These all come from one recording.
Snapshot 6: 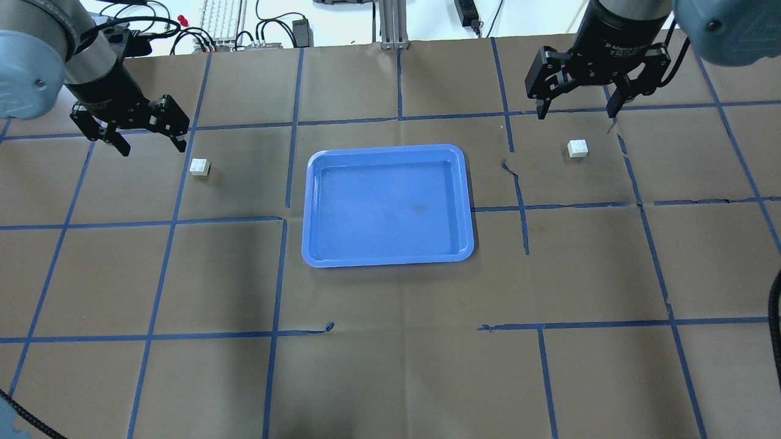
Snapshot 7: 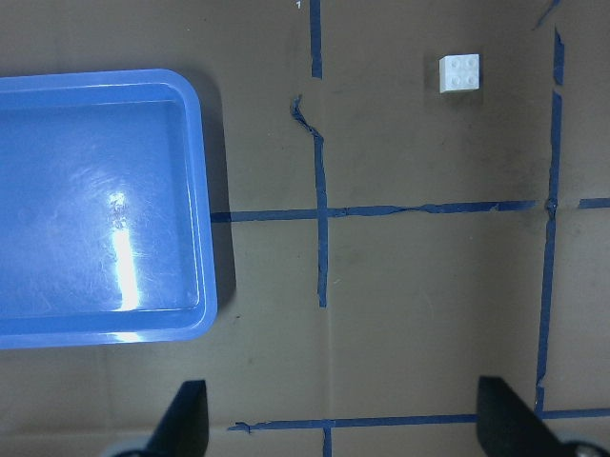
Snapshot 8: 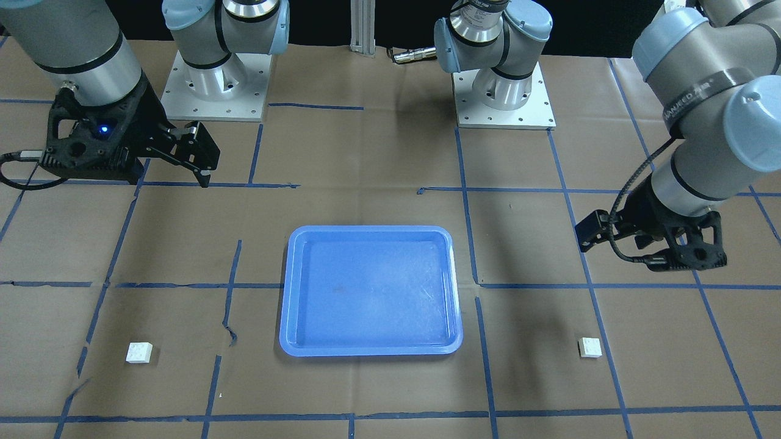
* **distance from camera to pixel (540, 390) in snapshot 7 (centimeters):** 49.2
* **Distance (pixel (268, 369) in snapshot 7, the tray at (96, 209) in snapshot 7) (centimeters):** 24.9
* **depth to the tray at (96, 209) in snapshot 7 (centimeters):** 45.9
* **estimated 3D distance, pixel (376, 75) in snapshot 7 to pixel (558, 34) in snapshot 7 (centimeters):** 17.9
